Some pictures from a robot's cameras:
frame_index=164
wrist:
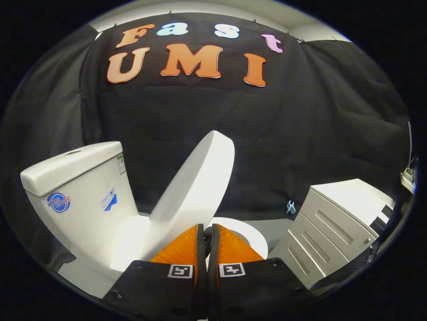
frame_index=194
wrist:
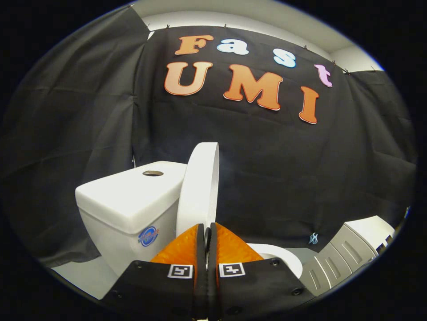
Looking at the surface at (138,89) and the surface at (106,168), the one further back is the surface at (138,89).
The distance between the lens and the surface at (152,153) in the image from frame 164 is ninety-six centimetres.
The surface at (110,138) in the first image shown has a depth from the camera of ninety centimetres.
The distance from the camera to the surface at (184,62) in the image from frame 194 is ninety-two centimetres.
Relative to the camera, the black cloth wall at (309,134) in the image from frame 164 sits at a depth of one hundred three centimetres.
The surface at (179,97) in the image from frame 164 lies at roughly eighty-six centimetres from the camera.
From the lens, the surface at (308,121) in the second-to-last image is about one hundred centimetres away.
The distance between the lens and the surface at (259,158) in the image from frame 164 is one hundred six centimetres.
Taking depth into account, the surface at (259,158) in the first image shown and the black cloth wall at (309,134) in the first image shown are fifty-three centimetres apart.
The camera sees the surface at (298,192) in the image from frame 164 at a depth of one hundred twenty centimetres.
